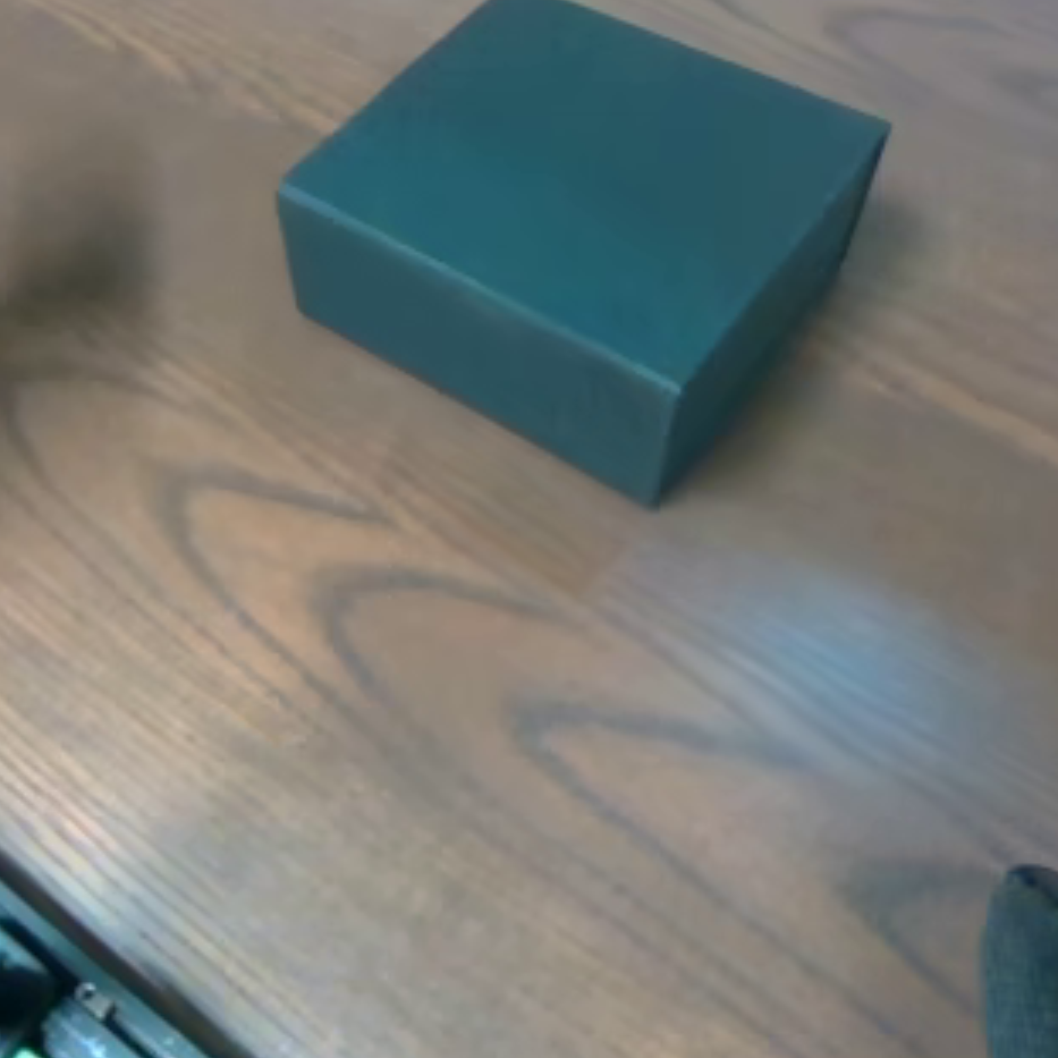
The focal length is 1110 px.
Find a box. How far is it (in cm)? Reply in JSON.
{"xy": [566, 216], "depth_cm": 45.2}
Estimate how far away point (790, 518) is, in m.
0.470
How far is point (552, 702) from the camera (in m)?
0.435
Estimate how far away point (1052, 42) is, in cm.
61.9
